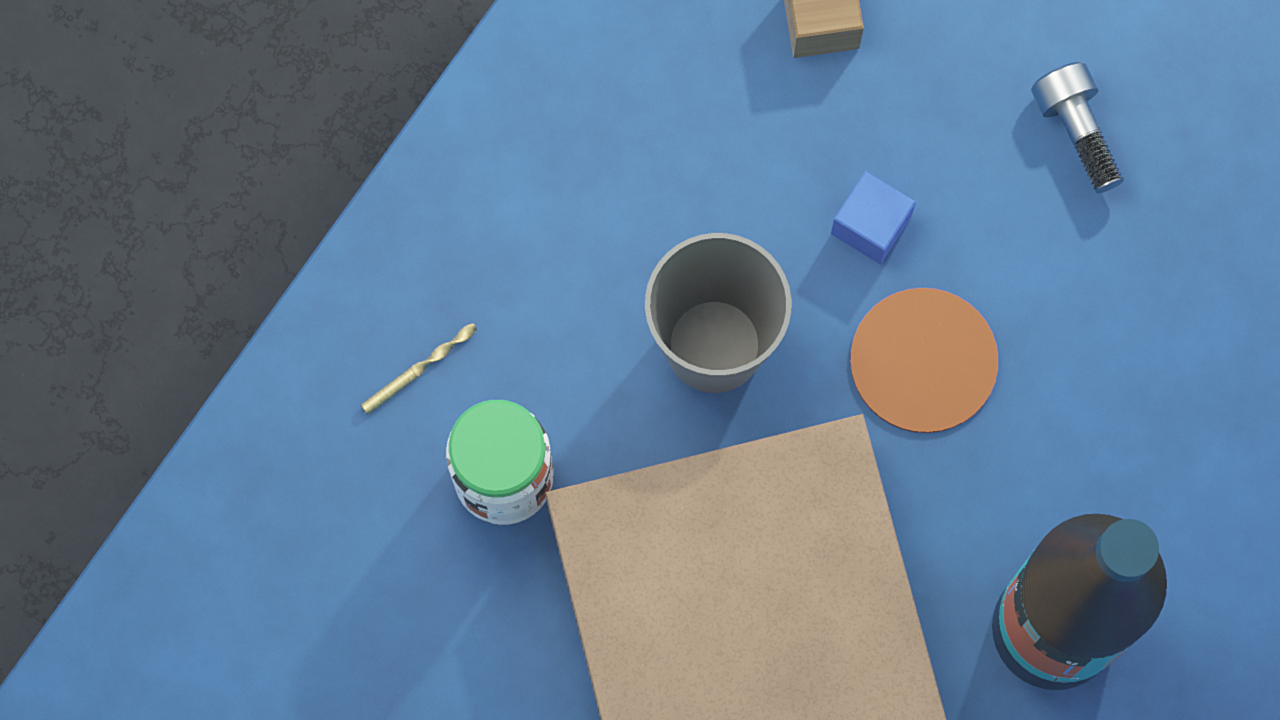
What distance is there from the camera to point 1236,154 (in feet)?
6.369

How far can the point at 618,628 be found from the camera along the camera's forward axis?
1.812 meters

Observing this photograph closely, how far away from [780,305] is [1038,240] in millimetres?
199

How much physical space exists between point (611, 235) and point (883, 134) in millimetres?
184

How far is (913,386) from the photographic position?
6.249 ft

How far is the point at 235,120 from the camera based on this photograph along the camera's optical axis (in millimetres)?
2899

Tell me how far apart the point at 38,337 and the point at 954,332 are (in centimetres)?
120.4

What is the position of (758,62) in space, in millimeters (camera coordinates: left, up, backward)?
(-75, 189, -1956)

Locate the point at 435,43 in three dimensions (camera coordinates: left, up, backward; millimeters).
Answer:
(193, 299, -2915)

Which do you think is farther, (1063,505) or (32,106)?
(32,106)

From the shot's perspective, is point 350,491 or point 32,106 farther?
point 32,106

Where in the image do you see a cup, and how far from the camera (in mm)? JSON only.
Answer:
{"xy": [717, 309], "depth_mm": 1916}

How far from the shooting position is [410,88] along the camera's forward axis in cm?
290.5

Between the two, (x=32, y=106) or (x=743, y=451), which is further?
(x=32, y=106)

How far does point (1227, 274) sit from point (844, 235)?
0.241 metres

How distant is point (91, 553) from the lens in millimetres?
2808

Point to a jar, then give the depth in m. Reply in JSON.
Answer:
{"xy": [500, 462], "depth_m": 1.799}

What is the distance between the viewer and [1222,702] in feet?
6.119

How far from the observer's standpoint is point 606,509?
182.8cm
